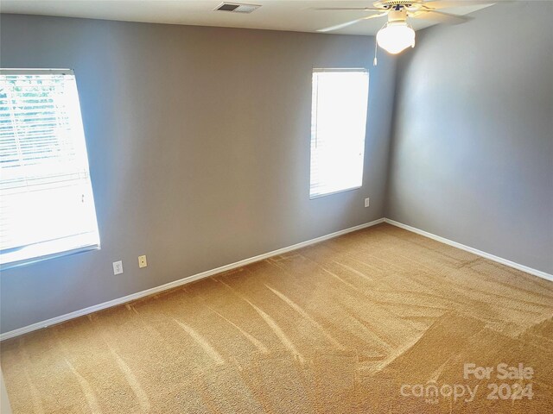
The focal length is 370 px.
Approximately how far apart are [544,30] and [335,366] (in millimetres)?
3192

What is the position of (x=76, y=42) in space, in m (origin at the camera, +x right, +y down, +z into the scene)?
(-1.37, -1.13, 2.54)

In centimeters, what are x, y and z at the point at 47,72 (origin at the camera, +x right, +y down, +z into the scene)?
(-154, -90, 250)

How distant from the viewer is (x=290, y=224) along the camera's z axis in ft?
13.2

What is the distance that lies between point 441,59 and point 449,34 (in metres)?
0.24

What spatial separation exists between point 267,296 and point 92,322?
1.40m

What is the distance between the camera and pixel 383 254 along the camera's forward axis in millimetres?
3992

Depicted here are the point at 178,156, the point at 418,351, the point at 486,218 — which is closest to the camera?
the point at 418,351

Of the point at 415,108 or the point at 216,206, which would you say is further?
the point at 415,108

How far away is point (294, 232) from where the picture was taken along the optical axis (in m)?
4.08

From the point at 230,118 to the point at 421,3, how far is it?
178 cm

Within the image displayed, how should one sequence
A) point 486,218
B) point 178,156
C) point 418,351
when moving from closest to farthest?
point 418,351 < point 178,156 < point 486,218

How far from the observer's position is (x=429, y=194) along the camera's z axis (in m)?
4.34

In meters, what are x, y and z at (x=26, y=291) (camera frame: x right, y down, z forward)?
(-1.82, 0.61, 2.71)

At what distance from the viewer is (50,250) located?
9.16ft

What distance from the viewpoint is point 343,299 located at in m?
3.13

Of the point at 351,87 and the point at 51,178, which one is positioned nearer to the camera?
the point at 51,178

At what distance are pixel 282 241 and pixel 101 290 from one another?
1.82m

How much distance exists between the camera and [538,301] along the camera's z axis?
305cm

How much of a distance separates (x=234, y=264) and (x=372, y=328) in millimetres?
1529

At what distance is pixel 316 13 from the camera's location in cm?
291

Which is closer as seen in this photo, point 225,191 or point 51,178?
point 51,178

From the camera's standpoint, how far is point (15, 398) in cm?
220
